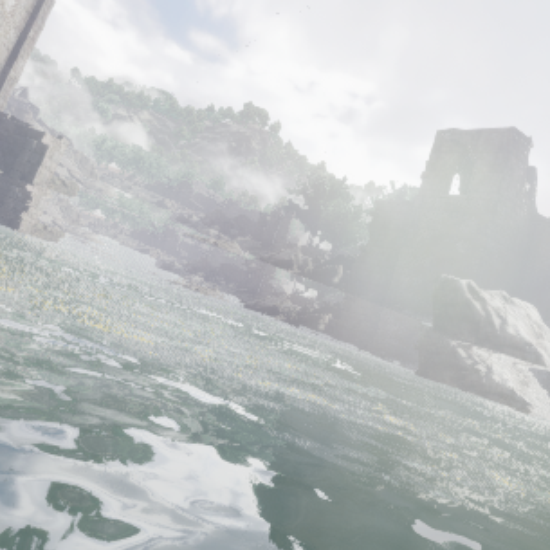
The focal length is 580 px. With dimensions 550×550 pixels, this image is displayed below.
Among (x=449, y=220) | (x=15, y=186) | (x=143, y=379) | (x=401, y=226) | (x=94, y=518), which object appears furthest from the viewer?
(x=401, y=226)

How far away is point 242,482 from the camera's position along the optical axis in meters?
5.43

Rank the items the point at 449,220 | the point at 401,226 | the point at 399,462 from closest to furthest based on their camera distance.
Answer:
the point at 399,462 → the point at 449,220 → the point at 401,226

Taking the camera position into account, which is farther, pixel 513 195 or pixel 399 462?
pixel 513 195

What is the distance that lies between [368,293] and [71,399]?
32.8m

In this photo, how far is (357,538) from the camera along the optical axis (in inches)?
208

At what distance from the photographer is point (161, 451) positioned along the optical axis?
5361 millimetres

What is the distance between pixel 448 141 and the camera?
1327 inches

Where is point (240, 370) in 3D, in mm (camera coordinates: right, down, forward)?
(-491, 1635, 11266)

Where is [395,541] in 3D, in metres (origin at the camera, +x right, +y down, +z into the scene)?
(1.14, 2.33, 5.54)

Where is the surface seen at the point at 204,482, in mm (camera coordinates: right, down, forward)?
(-489, 1612, 5230)

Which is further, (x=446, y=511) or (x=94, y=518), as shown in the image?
(x=446, y=511)

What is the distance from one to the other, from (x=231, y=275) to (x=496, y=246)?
16.3 metres

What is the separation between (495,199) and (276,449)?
2643 cm

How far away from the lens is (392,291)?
34.1m

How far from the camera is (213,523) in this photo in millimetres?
4448

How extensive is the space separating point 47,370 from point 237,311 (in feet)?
57.4

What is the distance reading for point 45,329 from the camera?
8.10 m

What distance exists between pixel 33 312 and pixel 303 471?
440cm

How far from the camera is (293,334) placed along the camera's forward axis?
14.6 meters

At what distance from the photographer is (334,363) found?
43.5 feet

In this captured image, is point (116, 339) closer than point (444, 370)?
Yes

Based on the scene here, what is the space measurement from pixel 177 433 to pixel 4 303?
9.56ft
